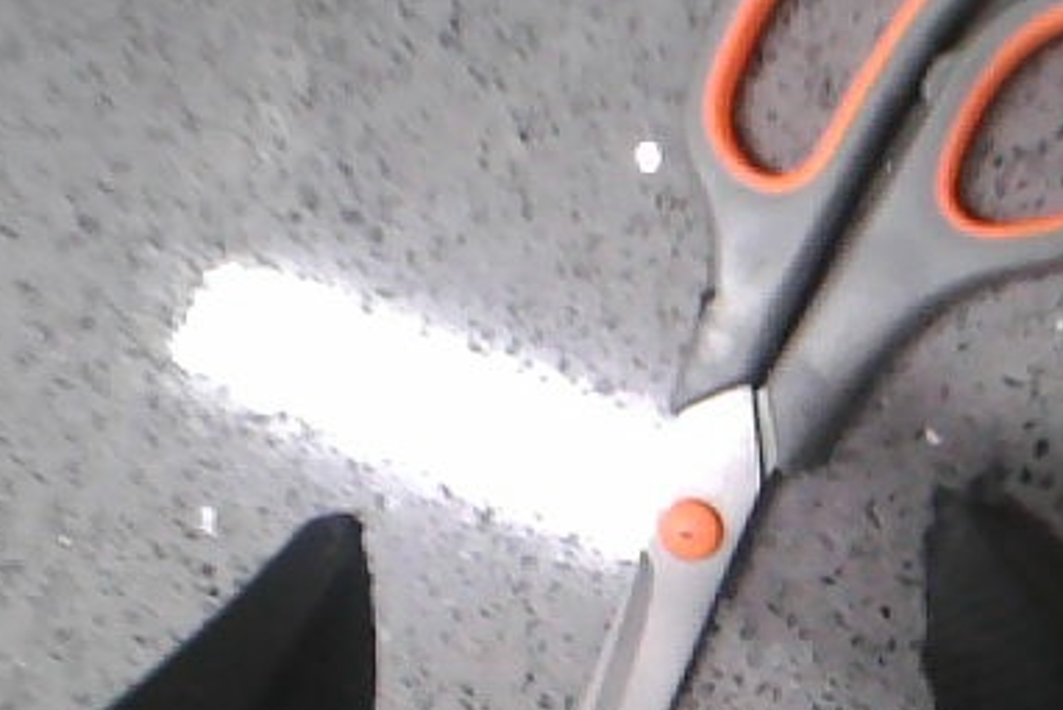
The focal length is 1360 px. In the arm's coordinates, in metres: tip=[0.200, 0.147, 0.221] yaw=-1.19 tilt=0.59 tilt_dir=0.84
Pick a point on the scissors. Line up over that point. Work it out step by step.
Scissors: pixel (850, 246)
Going straight down, the gripper lands at: (845, 529)
Error right in the picture ~ 0.004 m
Error up in the picture ~ 0.043 m
Picture right, in the arm's axes = (cos(yaw), sin(yaw)) = (cos(-1.19), sin(-1.19)) = (0.372, -0.928)
Picture up, in the arm's axes = (-sin(yaw), cos(yaw)) = (0.928, 0.372)
Move = error right * picture right + error up * picture up = 0.004 * (0.372, -0.928) + 0.043 * (0.928, 0.372) = (0.041, 0.012) m
New position = tip + move = (0.200, 0.147) + (0.041, 0.012) = (0.241, 0.159) m
Length of the move = sqrt(0.041**2 + 0.012**2) = 0.043 m
Lined up before the move (within 0.02 m)? 0.043 >= 0.02, so no
